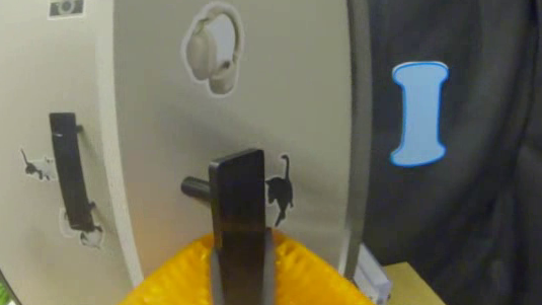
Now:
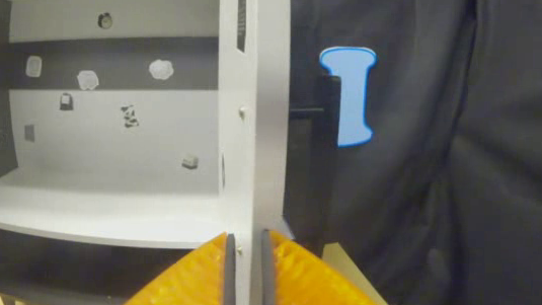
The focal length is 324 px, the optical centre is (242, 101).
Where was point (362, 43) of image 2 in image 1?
[433, 56]
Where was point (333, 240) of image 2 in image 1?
[403, 259]
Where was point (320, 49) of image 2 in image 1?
[393, 65]
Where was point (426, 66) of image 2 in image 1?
[495, 77]
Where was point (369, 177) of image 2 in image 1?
[441, 194]
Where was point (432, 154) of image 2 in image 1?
[500, 167]
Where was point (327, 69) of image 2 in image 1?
[400, 86]
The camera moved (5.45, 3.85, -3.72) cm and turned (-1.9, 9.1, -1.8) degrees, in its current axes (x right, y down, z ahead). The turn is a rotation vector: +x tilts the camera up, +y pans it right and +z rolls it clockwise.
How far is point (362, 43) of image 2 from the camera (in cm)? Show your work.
Same point in image 1: (433, 56)
Lens distortion: too large to triangulate
Estimated depth ≈ 96.2 cm
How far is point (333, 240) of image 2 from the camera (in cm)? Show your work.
Same point in image 1: (403, 259)
Lens distortion: too large to triangulate
Estimated depth ≈ 108.6 cm
